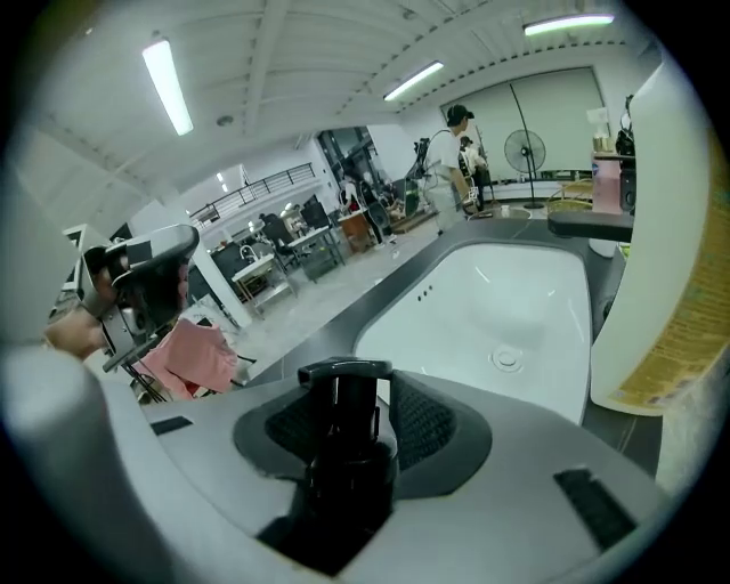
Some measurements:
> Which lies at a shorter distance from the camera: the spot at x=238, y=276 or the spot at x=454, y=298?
the spot at x=454, y=298
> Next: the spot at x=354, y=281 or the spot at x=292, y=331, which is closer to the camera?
the spot at x=292, y=331
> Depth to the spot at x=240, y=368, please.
167 centimeters
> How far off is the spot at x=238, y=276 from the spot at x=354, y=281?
175 centimeters
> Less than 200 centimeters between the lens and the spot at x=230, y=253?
no
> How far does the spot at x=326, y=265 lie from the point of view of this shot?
323 centimeters
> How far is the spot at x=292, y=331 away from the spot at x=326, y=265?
161 centimeters
